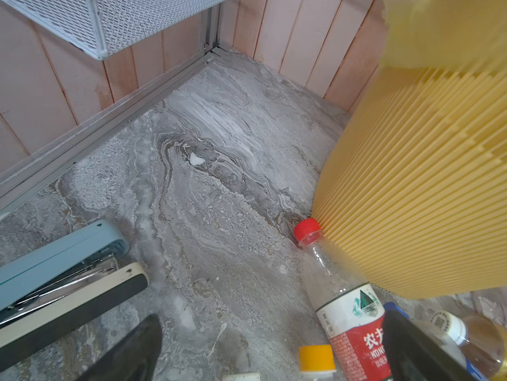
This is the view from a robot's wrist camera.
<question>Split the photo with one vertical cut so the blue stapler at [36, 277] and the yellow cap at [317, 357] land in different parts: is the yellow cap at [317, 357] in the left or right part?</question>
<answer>right</answer>
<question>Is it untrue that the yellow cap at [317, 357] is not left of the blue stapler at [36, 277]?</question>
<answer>no</answer>
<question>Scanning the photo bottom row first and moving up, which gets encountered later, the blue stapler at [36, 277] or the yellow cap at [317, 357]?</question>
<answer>the blue stapler</answer>
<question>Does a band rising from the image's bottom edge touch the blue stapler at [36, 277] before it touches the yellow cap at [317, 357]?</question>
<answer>no</answer>
